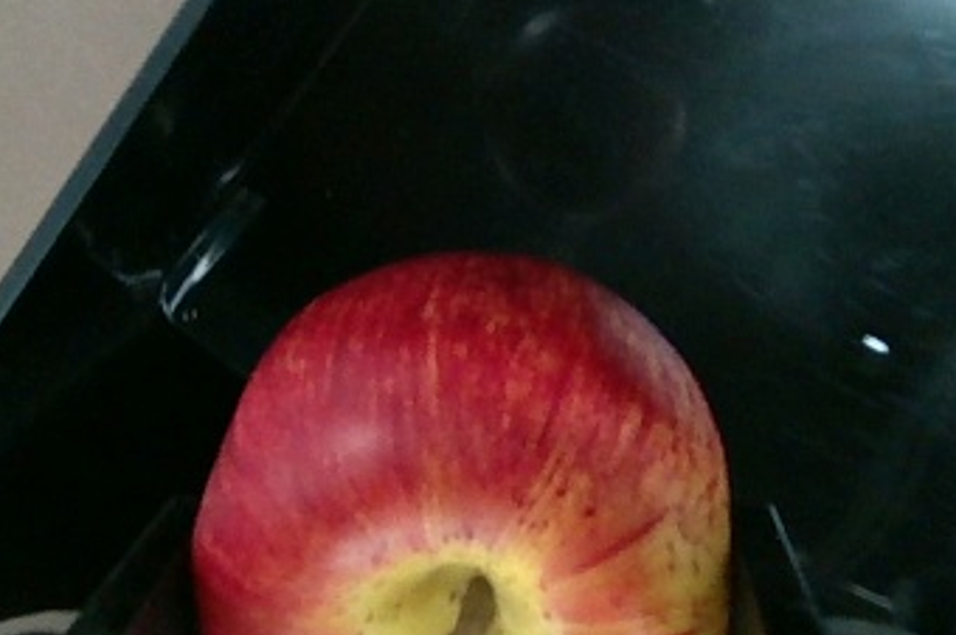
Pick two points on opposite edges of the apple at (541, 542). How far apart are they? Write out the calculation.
True size ≈ 6.8 cm
Opposite edges: (195, 542), (729, 542)
Apparent size = 729 - 195 = 534 px
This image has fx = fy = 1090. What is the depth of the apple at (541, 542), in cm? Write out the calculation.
Distance from the camera = focal length × true size / apparent size = 1090 × 6.8 / 534 = 13.9 cm
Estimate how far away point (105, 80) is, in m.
0.275
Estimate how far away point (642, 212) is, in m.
0.268
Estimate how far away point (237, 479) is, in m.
0.137
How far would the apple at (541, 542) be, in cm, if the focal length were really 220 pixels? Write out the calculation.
Distance from the camera = focal length × true size / apparent size = 220 × 6.8 / 534 = 2.8 cm
